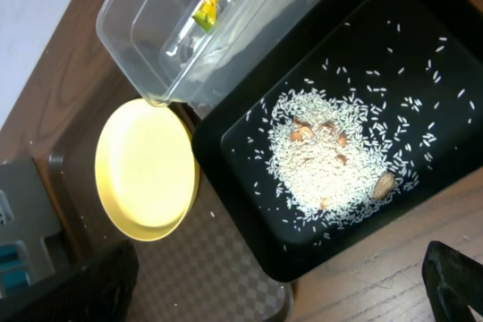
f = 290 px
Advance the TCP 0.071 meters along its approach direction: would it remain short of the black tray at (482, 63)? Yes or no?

Yes

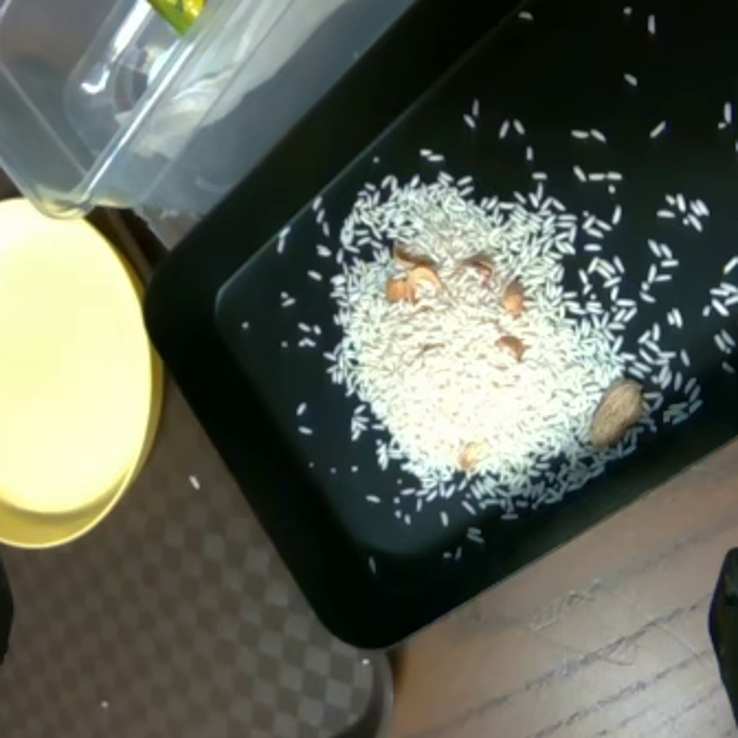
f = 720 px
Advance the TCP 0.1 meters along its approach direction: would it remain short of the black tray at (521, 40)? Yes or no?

Yes

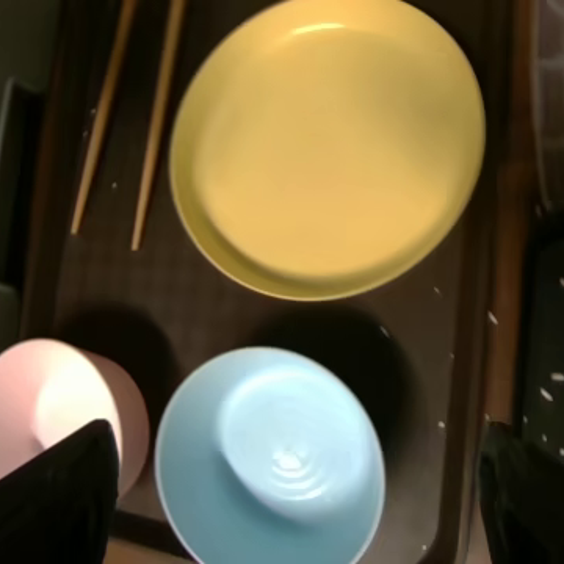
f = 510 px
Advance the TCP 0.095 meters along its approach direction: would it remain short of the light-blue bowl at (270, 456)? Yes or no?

Yes

